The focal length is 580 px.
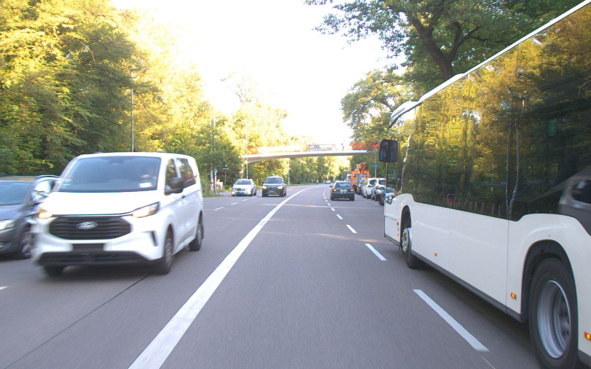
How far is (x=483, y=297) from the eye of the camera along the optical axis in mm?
7694

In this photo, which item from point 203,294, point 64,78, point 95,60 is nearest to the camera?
point 203,294

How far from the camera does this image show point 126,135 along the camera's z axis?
121 ft

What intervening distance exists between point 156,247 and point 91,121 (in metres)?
27.6

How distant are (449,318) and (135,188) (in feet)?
19.4

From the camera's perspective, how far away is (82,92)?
108 ft

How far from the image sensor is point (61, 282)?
8.67 meters

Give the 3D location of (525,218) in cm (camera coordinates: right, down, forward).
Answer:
(212, 30, 534)

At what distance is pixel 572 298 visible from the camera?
4.46 m

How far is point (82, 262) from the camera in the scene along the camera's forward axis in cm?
1028

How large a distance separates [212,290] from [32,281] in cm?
288

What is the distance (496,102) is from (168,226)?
5.72 metres

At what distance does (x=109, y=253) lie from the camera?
946 centimetres

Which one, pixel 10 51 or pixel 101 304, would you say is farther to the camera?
pixel 10 51

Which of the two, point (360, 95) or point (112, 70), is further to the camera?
point (360, 95)

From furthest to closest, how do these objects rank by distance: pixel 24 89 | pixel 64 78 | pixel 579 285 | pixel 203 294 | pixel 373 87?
pixel 373 87, pixel 64 78, pixel 24 89, pixel 203 294, pixel 579 285

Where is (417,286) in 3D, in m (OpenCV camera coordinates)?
(1.82, 1.45, 8.67)

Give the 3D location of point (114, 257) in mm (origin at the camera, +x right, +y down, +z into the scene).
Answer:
(-2927, 1132, 9523)

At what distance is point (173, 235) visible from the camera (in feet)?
32.2

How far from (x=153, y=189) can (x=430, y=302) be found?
5.15 metres

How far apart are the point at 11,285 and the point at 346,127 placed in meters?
71.7

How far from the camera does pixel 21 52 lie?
27.5 metres

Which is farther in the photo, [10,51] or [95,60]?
[95,60]
